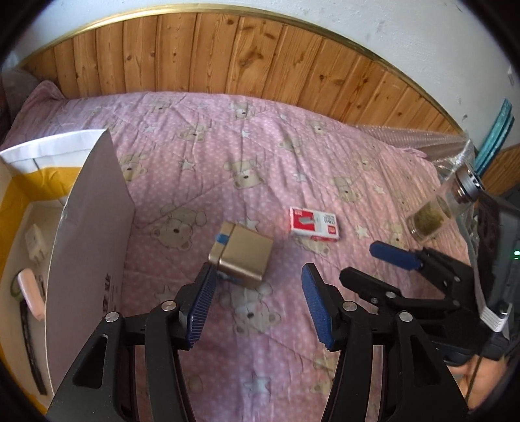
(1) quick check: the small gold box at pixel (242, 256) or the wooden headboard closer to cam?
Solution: the small gold box
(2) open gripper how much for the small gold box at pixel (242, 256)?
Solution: 5 centimetres
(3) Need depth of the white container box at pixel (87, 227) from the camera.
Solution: 11 centimetres
